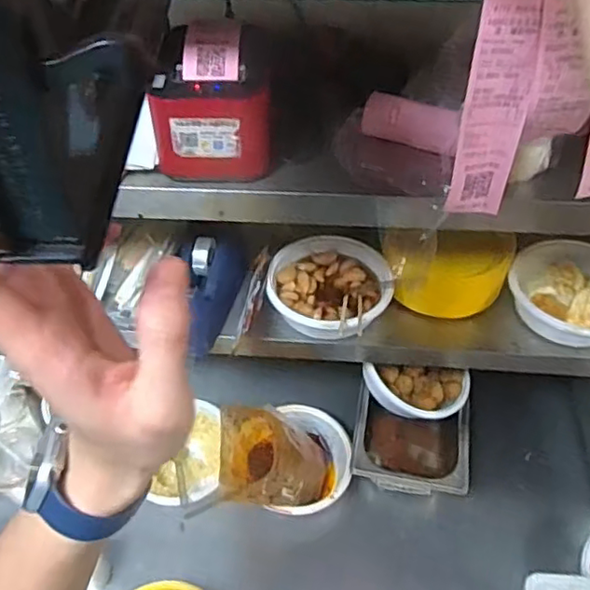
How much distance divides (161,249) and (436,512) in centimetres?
57.0

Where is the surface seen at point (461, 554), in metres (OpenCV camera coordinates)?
(0.244, 0.381, 0.907)

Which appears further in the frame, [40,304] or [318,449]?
[318,449]

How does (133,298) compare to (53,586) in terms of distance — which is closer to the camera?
(53,586)

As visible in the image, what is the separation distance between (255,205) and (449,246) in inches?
11.83

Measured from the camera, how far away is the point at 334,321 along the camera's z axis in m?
0.781

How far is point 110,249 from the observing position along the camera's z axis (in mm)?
903

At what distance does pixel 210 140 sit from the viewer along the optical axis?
60.7cm

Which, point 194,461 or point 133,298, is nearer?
point 133,298

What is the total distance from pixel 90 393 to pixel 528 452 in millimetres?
905

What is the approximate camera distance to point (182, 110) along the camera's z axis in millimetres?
584

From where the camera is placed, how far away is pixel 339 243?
2.917ft

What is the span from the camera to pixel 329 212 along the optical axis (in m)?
0.684

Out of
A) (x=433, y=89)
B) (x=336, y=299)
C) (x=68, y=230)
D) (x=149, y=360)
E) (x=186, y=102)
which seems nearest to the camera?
(x=68, y=230)

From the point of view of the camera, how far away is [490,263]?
0.828 metres

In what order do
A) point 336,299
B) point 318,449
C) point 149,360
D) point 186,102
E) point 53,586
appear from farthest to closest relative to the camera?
point 318,449, point 336,299, point 186,102, point 53,586, point 149,360

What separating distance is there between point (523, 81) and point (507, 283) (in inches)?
14.34

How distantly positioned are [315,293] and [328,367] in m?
0.222

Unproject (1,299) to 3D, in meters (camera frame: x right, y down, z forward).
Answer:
(-0.101, 0.002, 0.203)

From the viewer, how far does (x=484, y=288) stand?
0.839 meters

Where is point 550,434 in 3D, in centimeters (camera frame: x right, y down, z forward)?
(40.7, 22.3, 99.1)

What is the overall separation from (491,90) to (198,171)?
29.6cm

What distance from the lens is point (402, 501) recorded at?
918mm
